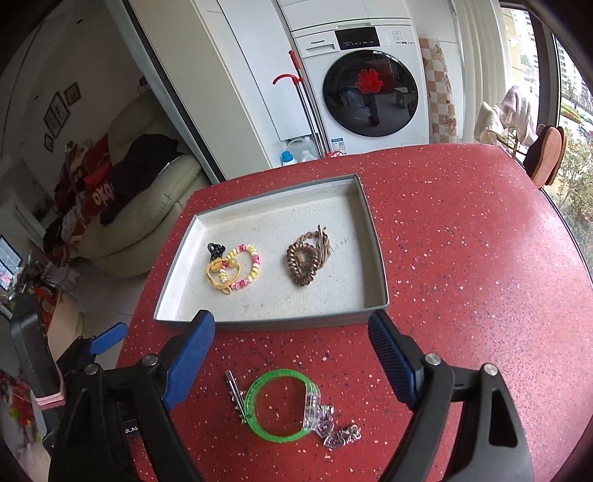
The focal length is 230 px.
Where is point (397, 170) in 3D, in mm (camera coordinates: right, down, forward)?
(181, -139, 338)

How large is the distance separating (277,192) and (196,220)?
159mm

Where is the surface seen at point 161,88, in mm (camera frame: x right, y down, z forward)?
(-580, -737, 698)

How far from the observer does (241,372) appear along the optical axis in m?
0.218

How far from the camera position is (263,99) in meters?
1.009

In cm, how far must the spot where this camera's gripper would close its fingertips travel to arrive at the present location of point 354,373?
10.9

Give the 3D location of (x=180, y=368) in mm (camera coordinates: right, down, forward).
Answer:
(-41, 44, 71)

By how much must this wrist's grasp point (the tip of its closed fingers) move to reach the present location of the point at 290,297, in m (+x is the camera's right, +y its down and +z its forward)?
(-0.001, 0.013, 0.126)

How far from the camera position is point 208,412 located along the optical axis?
0.641ft

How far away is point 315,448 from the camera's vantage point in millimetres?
147

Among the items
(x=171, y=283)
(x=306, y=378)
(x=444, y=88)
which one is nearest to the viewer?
(x=306, y=378)

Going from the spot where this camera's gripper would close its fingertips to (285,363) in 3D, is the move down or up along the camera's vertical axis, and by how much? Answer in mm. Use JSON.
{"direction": "down", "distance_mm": 75}

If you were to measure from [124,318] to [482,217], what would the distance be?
5.728 feet

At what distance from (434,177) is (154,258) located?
123.3 centimetres

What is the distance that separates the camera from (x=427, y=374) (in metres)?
0.062

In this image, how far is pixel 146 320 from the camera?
31.8 cm

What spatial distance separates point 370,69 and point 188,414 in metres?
1.301

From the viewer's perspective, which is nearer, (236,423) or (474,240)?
(236,423)

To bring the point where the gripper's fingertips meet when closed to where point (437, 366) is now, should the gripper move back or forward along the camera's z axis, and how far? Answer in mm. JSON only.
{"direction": "back", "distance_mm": 68}

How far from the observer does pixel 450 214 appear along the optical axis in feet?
0.824

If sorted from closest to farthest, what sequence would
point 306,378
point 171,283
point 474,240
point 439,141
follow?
point 306,378 < point 474,240 < point 171,283 < point 439,141

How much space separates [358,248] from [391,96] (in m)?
1.064

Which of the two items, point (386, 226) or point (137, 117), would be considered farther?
point (137, 117)

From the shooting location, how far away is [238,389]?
0.199 metres

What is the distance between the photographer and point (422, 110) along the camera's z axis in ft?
2.856

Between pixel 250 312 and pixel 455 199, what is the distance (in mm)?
324
